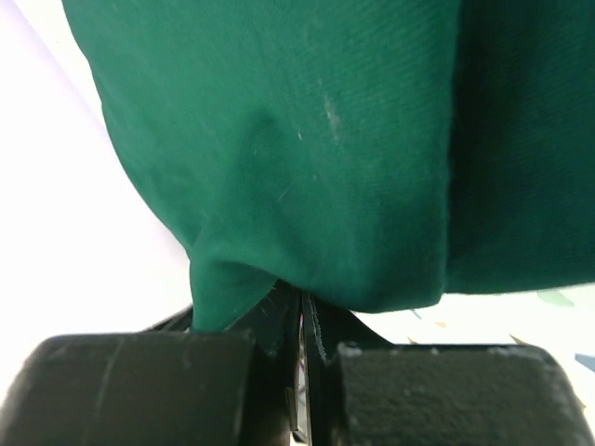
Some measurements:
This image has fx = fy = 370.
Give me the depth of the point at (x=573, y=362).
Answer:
Maybe 6.6 in.
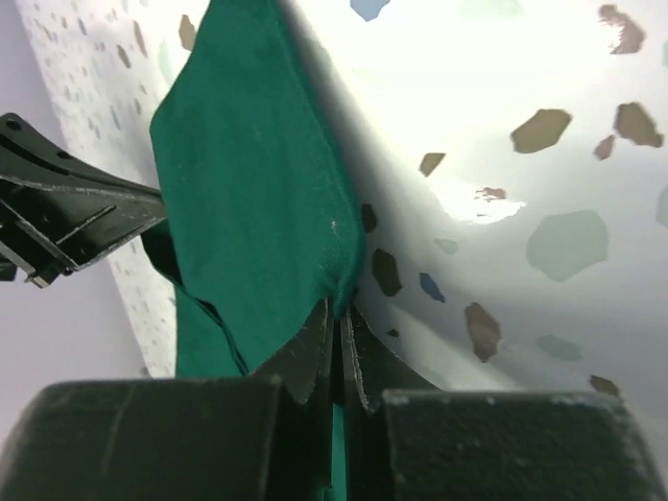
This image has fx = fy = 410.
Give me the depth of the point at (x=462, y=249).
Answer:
Maybe 4.8 in.
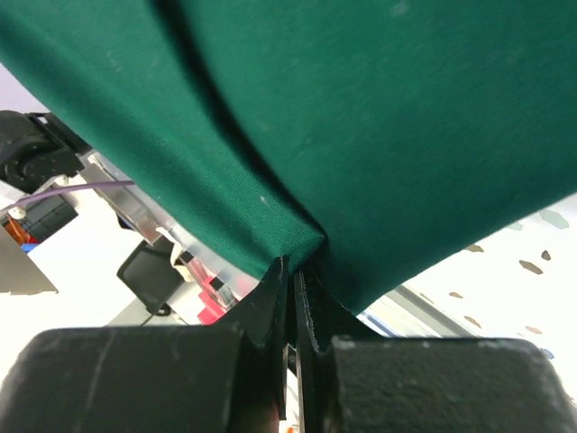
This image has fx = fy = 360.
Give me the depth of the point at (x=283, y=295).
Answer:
Maybe 4.1 in.
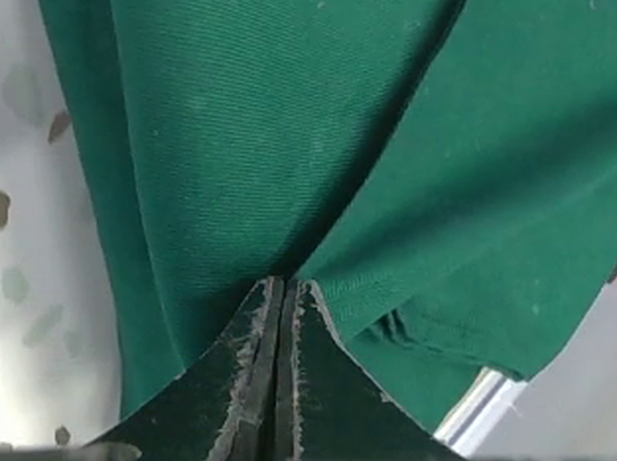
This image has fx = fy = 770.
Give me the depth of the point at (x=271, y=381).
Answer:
Maybe 3.9 in.
